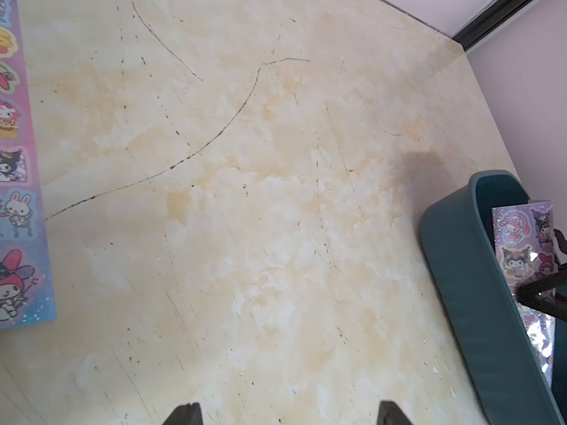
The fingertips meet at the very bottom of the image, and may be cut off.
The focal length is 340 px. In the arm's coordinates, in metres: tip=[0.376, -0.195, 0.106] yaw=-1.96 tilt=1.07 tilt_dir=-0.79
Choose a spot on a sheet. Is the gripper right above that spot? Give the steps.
Sheet: at (521, 240)
Going straight down, the gripper lands at: (172, 420)
Gap right in the picture: about 0.289 m
Gap up in the picture: about 0.140 m
Picture right, in the arm's axes = (cos(yaw), sin(yaw)) = (cos(-1.96), sin(-1.96)) = (-0.379, -0.925)
Picture up, in the arm's axes = (-sin(yaw), cos(yaw)) = (0.925, -0.379)
Move = gap right * picture right + gap up * picture up = 0.289 * (-0.379, -0.925) + 0.140 * (0.925, -0.379) = (0.020, -0.320) m
New position = tip + move = (0.376, -0.195) + (0.020, -0.320) = (0.396, -0.515) m
Length of the move = sqrt(0.020^2 + (-0.320)^2) = 0.321 m
Lined up (within 0.02 m)? 0.321 >= 0.02, so no
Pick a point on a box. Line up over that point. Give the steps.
Box: at (471, 296)
Going straight down, the gripper lands at: (172, 420)
Gap right in the picture: about 0.244 m
Gap up in the picture: about 0.089 m
Picture right, in the arm's axes = (cos(yaw), sin(yaw)) = (cos(-1.96), sin(-1.96)) = (-0.379, -0.925)
Picture up, in the arm's axes = (-sin(yaw), cos(yaw)) = (0.925, -0.379)
Move = gap right * picture right + gap up * picture up = 0.244 * (-0.379, -0.925) + 0.089 * (0.925, -0.379) = (-0.010, -0.259) m
New position = tip + move = (0.376, -0.195) + (-0.010, -0.259) = (0.366, -0.454) m
Length of the move = sqrt((-0.010)^2 + (-0.259)^2) = 0.259 m
Lined up to begin with (within 0.02 m)? 0.259 >= 0.02, so no
